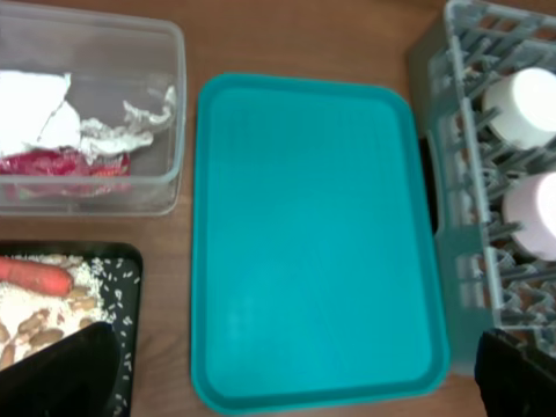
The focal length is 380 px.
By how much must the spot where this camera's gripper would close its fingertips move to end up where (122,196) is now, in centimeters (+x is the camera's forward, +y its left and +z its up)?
(30.1, 16.4, 4.6)

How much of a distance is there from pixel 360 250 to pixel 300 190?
109 mm

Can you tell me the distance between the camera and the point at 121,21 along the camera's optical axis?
39.8 centimetres

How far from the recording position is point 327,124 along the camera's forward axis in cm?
52.6

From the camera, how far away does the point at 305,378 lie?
1.375 ft

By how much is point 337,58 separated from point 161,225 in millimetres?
357

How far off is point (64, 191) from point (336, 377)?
1.133 feet

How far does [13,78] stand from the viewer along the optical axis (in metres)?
0.437

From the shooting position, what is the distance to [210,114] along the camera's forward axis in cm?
49.5

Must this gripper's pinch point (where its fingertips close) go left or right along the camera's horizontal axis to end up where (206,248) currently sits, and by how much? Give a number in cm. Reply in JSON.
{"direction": "left", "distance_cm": 8.7}

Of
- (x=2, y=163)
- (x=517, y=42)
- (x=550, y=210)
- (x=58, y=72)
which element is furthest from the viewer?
(x=517, y=42)

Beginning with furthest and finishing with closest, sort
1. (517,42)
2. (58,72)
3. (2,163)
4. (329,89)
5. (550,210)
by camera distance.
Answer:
(517,42) > (329,89) > (58,72) > (550,210) > (2,163)

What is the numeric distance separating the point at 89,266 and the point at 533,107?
1.919ft

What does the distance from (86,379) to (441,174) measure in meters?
0.485

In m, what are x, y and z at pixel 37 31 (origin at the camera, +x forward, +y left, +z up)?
(0.420, 0.260, 0.191)

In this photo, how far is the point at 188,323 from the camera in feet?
1.378

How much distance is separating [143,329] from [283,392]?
166 mm

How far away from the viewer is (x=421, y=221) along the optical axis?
1.625ft

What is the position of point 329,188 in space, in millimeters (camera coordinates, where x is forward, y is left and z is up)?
(496, -69, 27)

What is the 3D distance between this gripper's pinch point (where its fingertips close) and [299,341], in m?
0.356

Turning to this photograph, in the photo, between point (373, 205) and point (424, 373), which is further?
point (373, 205)

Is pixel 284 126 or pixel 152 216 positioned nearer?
pixel 152 216

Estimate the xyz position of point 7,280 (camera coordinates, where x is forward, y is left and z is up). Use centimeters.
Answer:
(37.9, 26.3, -7.1)

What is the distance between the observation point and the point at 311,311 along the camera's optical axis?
443 mm

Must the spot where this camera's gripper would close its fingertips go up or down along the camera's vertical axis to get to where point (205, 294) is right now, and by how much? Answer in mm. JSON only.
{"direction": "down", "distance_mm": 63}

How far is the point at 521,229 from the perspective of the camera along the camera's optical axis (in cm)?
45.2

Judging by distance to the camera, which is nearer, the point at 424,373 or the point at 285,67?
the point at 424,373
